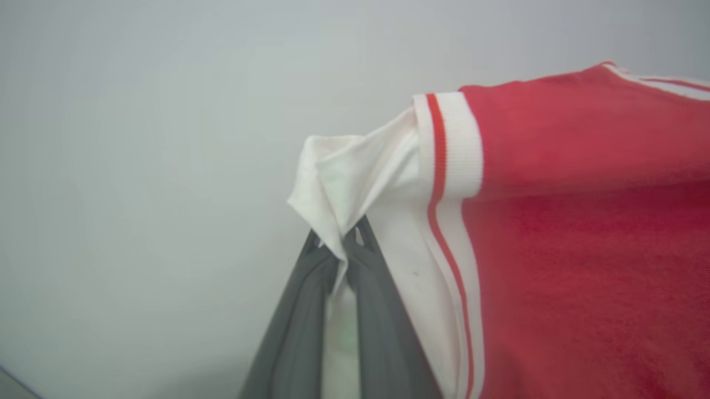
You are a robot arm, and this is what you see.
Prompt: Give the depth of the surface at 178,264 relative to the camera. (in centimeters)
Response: approx. 32.4 cm

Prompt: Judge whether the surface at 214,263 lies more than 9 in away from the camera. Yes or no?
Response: yes

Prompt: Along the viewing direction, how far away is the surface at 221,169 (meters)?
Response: approx. 0.308 m

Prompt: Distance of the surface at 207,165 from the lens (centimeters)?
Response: approx. 30.5 cm

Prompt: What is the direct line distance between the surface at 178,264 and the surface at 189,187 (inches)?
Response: approx. 3.9 in

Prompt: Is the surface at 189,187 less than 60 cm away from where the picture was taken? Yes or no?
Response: yes

